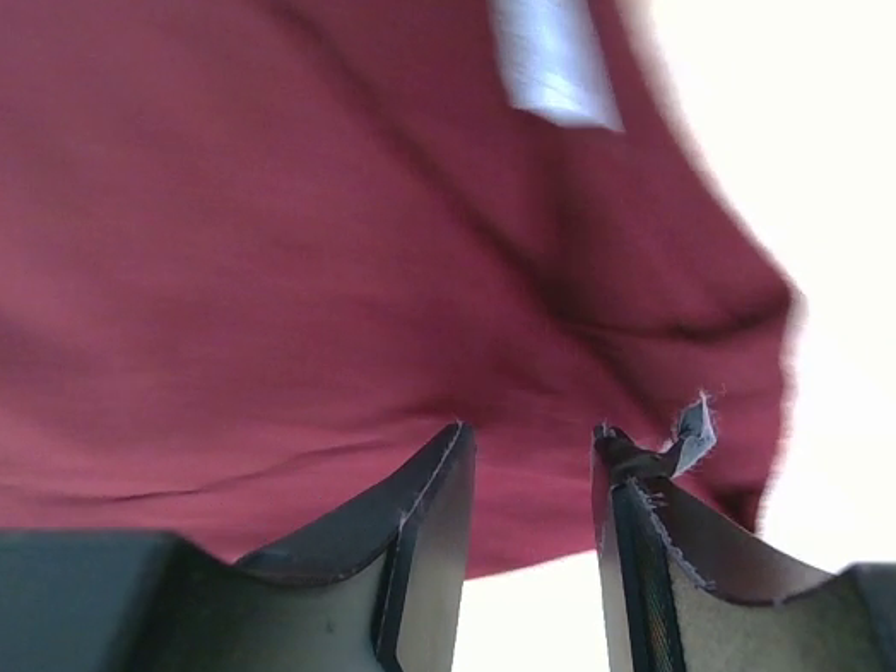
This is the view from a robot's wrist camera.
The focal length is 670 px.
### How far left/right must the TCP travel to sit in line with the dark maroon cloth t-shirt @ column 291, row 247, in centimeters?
Left 5.3 centimeters.

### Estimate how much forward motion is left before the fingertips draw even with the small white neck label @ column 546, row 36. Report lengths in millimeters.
51 millimeters.

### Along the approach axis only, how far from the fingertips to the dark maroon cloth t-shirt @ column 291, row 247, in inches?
1.3 inches.

